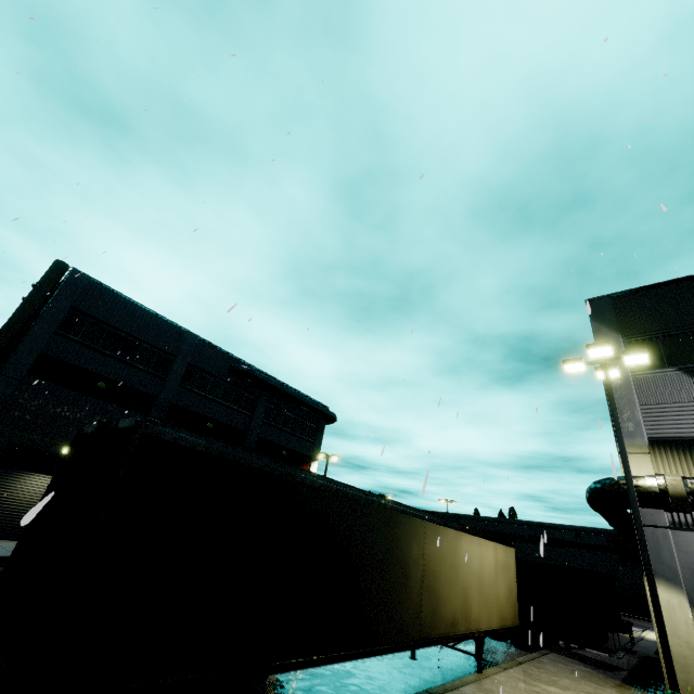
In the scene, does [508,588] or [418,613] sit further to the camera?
[508,588]

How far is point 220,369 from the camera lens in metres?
28.9

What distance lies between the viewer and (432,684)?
31.4 ft

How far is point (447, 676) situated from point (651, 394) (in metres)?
12.7

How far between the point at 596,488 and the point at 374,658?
32.1 ft

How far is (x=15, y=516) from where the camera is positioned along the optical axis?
723 inches

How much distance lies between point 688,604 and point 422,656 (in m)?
8.54

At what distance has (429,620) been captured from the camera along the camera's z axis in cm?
845

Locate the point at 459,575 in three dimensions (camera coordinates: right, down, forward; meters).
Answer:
(3.24, 6.59, 10.02)

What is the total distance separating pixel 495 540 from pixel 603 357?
24.8 ft

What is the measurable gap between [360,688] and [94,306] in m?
24.7

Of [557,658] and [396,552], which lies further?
[557,658]

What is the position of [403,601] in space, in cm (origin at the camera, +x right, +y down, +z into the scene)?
(128, 573, 781)

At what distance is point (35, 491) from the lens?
19.1 m

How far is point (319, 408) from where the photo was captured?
35094 millimetres

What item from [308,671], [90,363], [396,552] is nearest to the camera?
[396,552]

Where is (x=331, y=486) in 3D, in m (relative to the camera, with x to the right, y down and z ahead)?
(-0.31, 2.70, 6.73)

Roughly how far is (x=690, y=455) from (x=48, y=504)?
60.7 ft

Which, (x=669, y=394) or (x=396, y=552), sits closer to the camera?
(x=396, y=552)

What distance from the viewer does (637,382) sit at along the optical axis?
14.5 meters

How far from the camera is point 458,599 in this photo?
9711 mm

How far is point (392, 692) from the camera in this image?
8.57m

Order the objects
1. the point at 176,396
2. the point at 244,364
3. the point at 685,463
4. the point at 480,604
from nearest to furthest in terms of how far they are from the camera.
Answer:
the point at 480,604, the point at 685,463, the point at 176,396, the point at 244,364
